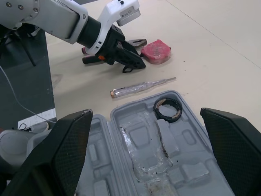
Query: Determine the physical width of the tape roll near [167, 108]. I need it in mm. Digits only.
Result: 45
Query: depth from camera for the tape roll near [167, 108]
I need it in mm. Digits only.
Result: 264
